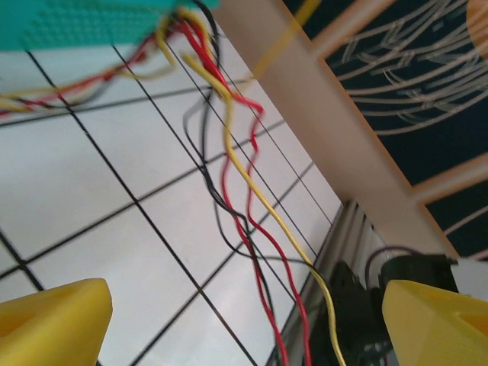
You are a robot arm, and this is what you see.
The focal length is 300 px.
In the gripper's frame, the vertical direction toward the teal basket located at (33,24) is up.
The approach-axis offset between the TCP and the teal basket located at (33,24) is 19.1 centimeters.
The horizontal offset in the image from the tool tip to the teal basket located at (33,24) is 16.4 centimeters to the left.
